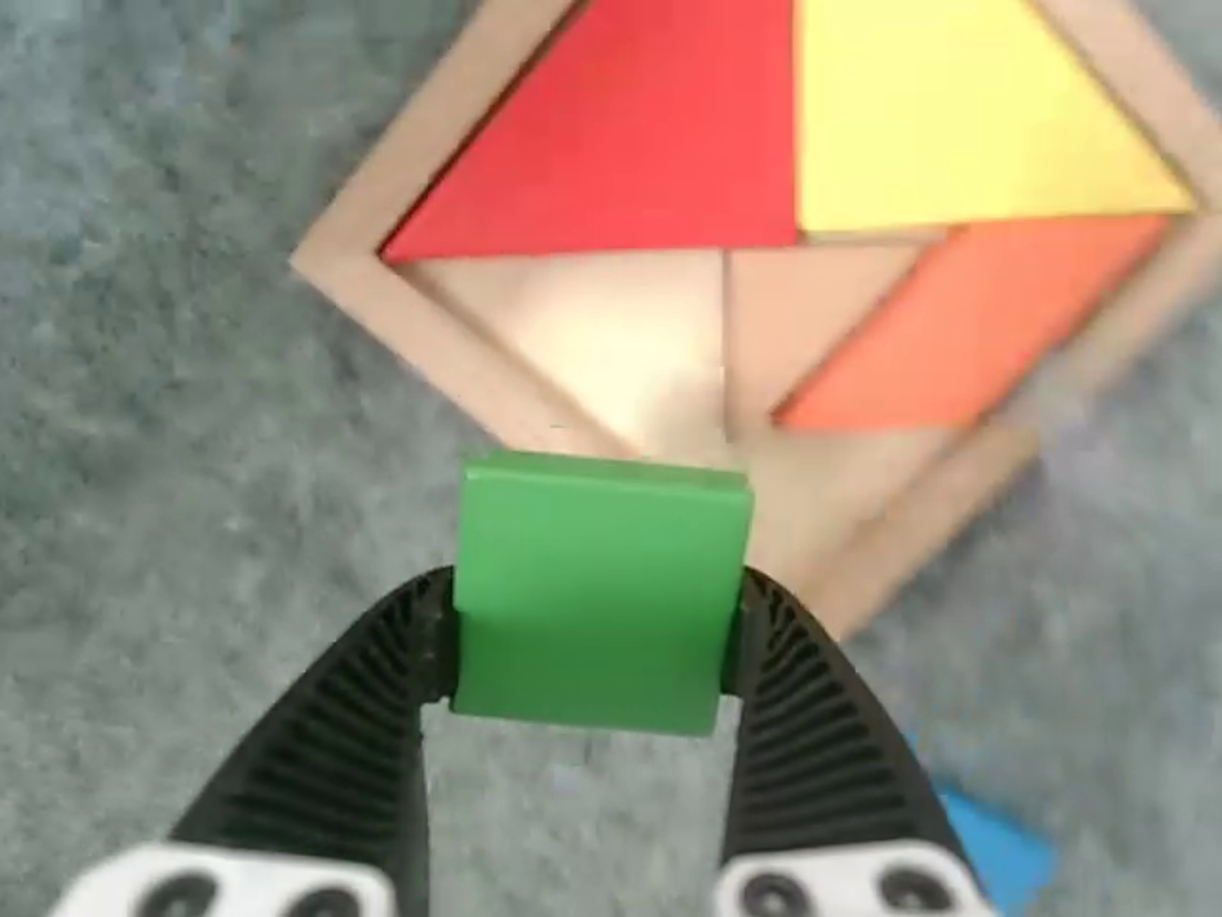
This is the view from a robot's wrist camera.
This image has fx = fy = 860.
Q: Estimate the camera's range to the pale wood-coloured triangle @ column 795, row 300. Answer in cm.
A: The pale wood-coloured triangle @ column 795, row 300 sits about 15.2cm away.
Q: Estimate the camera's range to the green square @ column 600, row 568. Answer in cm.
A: The green square @ column 600, row 568 sits about 11.5cm away.
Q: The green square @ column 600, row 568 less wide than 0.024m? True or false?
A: false
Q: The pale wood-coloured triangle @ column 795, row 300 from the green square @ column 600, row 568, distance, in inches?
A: The distance is about 2.6in.
